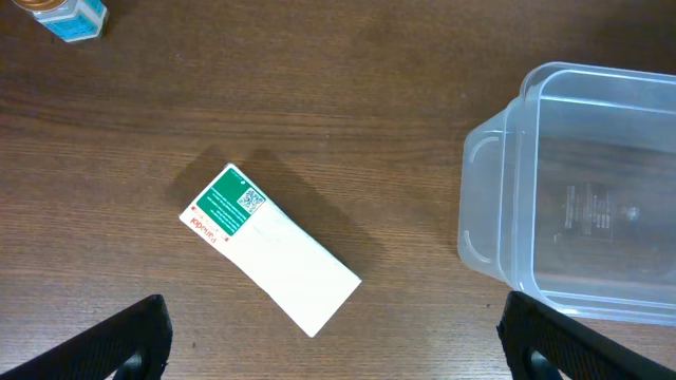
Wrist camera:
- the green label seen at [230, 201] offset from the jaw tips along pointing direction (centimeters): 13
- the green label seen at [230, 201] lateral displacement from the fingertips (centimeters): 7 left
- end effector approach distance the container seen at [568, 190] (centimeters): 18
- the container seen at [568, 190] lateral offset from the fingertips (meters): 0.19 right
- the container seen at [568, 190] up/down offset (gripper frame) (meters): 0.05 down
